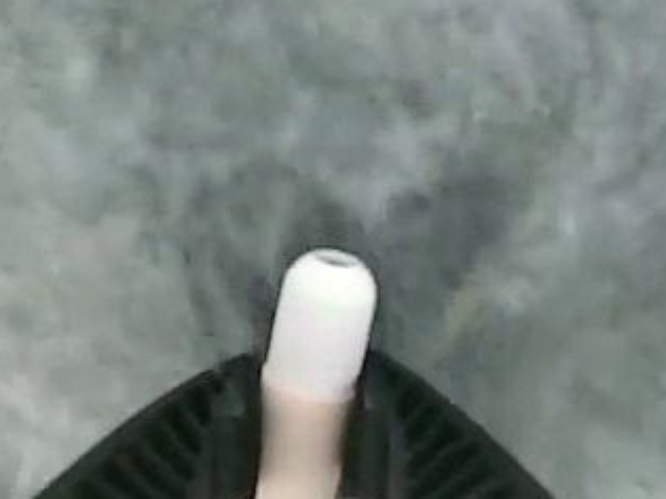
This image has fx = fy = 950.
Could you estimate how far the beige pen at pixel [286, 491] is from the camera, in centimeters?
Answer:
12.4
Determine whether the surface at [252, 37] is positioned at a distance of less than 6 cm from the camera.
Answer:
no
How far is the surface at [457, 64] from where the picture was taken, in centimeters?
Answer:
11.0
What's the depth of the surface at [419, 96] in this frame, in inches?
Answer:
4.4
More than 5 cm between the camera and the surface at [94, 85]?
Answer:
yes
